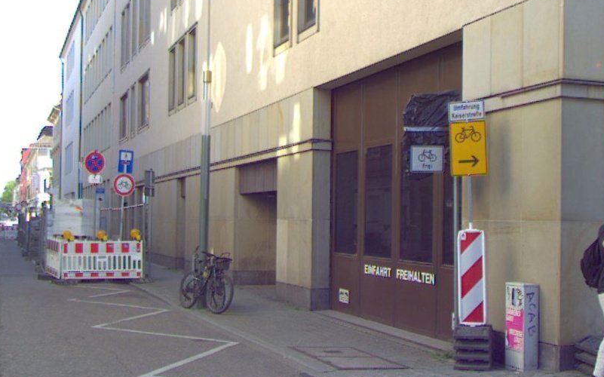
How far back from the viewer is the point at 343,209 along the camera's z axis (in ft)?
48.1

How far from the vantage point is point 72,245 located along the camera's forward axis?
19.2 meters

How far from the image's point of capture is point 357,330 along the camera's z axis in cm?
1108

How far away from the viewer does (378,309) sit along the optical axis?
12548 millimetres

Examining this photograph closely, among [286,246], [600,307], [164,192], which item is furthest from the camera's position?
[164,192]

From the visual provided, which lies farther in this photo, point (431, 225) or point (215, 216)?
point (215, 216)

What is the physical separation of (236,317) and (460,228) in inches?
184

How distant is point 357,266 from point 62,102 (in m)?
58.0

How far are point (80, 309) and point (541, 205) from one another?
7998 mm

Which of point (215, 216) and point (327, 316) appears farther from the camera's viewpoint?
point (215, 216)

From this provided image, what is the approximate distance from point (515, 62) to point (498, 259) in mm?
2213

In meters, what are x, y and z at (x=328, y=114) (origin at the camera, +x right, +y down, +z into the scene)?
(0.49, -1.38, 14.42)

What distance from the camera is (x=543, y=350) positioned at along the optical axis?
816 cm

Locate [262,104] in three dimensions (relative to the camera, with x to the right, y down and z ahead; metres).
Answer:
(-0.90, -1.81, 16.62)

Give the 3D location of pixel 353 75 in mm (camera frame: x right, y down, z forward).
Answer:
(909, -1937, 13430)

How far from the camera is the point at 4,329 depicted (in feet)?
33.0

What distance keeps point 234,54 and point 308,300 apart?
23.2 ft

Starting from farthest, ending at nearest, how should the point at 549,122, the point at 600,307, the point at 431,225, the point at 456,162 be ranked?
the point at 431,225 → the point at 456,162 → the point at 549,122 → the point at 600,307

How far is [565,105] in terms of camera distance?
8179 mm

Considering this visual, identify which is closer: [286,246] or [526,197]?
[526,197]

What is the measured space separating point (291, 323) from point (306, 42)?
544 centimetres

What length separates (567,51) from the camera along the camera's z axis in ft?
26.7

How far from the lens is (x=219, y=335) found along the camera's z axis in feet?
33.2
